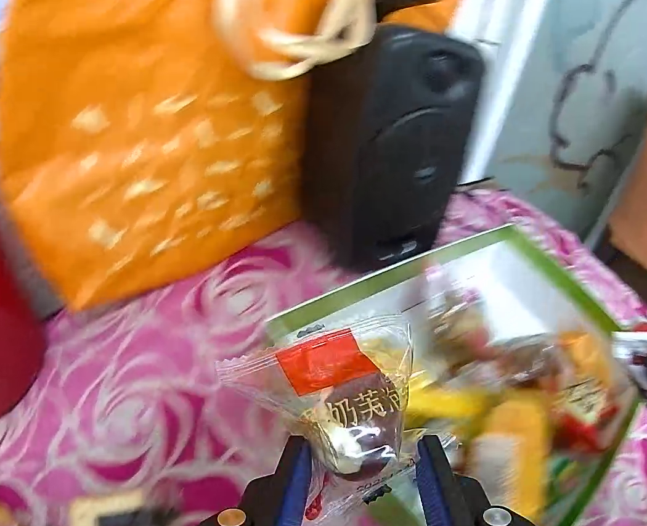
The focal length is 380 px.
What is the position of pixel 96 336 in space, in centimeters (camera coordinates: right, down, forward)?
(-19.5, 5.1, 27.8)

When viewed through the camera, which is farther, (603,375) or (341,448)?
(603,375)

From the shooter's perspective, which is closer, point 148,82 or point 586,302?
point 148,82

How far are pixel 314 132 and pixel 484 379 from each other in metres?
0.257

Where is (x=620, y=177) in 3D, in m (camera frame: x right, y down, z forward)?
(0.950, -0.347, 0.961)

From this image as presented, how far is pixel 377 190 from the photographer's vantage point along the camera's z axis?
302 mm

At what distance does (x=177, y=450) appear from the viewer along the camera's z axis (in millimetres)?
217

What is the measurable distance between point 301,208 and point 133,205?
19.8 cm

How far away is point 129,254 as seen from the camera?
0.266m

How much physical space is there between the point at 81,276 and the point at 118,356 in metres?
0.070

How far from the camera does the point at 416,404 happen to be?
0.605 ft

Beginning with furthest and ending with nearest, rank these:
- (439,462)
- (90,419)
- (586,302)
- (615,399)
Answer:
1. (586,302)
2. (615,399)
3. (90,419)
4. (439,462)

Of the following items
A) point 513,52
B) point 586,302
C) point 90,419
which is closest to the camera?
point 90,419

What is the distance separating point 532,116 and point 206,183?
0.557 m

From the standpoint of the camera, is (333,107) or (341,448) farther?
(333,107)

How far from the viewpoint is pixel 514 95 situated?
0.509 meters

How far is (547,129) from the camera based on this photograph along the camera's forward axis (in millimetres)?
608

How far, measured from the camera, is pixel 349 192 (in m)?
0.305

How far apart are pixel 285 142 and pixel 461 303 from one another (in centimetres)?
21.4

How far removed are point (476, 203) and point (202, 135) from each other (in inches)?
15.77

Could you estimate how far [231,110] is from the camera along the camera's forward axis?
286 mm

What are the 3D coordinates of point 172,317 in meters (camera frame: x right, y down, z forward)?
(-0.126, 0.040, 0.298)

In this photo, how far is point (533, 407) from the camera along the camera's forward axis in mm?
175
